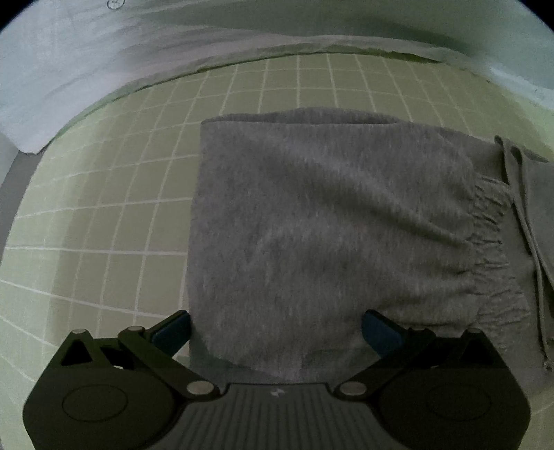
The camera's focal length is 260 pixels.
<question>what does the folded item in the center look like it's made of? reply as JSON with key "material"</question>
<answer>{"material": "fabric"}</answer>
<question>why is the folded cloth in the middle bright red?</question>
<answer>It isn't red, the folded cloth is grey.</answer>
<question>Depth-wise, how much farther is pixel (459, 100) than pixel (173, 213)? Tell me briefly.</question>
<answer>Around 3.5 centimetres deeper.</answer>
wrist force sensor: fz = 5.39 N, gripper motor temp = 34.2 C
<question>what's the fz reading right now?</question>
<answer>The wrist force sensor reads fz at 5.39 N.</answer>
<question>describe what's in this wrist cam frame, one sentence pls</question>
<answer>A folded piece of grey fabric lies on a greenish surface with a pale grid pattern, with black gripper fingers at the bottom of the view and whitish material along the top.</answer>
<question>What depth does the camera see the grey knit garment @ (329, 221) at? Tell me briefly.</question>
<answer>It's about 13.9 centimetres away.</answer>
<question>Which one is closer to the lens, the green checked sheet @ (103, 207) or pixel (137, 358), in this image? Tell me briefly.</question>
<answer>That would be pixel (137, 358).</answer>
